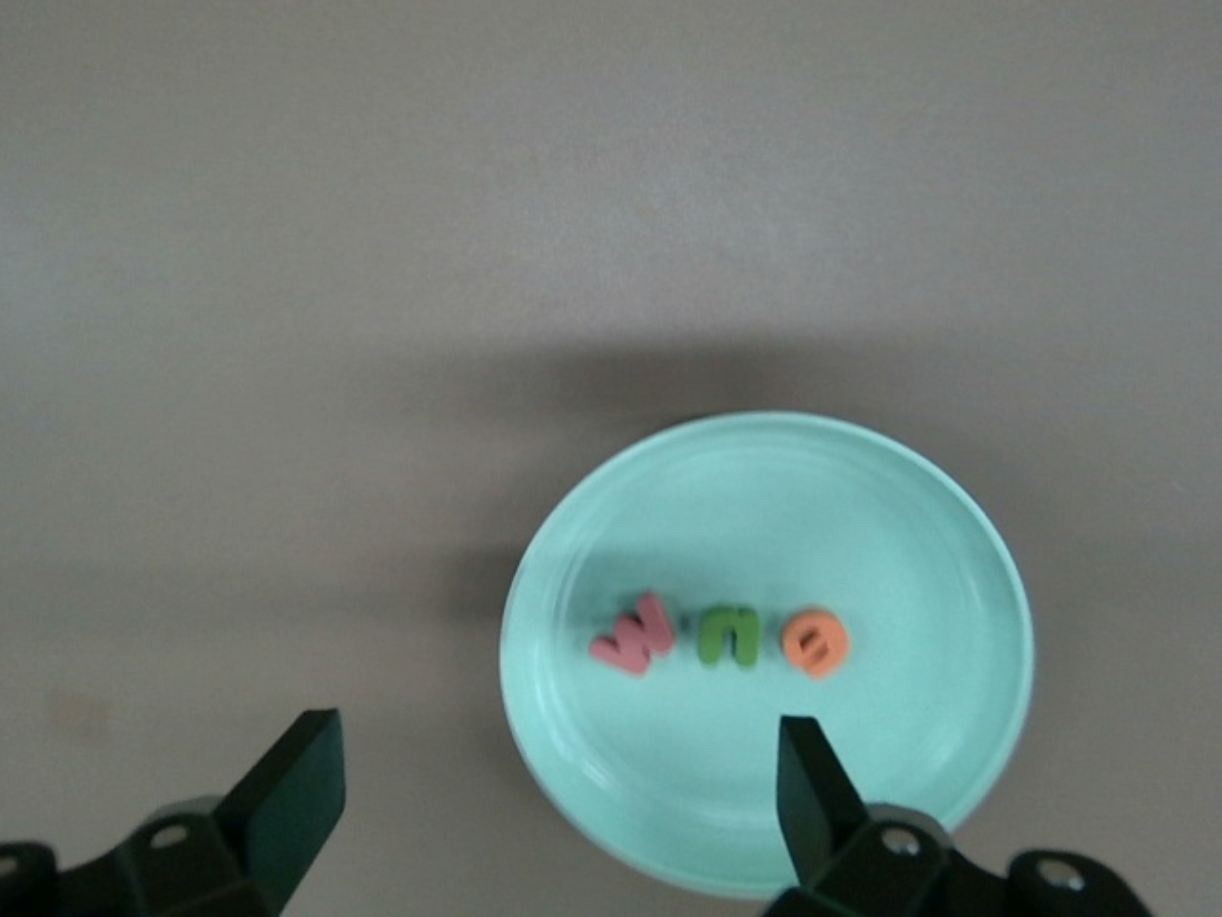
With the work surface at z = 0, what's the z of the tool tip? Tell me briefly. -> The tool tip's height over the work surface is 0.137 metres.
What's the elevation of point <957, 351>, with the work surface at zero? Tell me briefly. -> Measured up from the work surface, point <957, 351> is at 0.000 metres.
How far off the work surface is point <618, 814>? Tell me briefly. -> Relative to the work surface, the height of point <618, 814> is 0.017 metres.
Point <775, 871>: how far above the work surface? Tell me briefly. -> Point <775, 871> is 0.020 metres above the work surface.
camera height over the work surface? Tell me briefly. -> The lens's height over the work surface is 0.284 metres.
